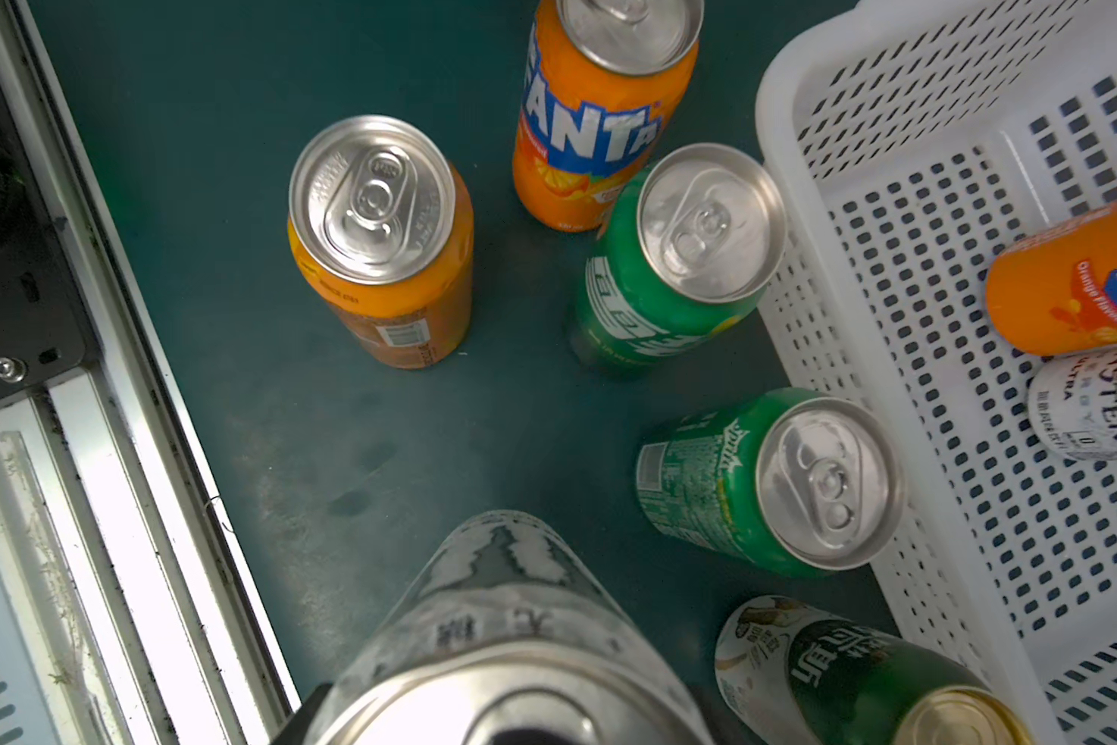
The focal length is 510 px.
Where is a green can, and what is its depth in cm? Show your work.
Pixel: (681, 264)
Endpoints: (603, 226), (754, 305)
Size in the image = √((754 - 603)² + (305 - 226)²) = 170 px
Physical size ≈ 6.1 cm
Distance = focal length · physical size / size in the image = 510 · 6.1 / 170 = 18.3 cm
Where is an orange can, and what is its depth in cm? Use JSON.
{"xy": [615, 33], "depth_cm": 18.6}
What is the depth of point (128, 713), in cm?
25.4
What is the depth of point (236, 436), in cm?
27.6
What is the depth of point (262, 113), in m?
0.295
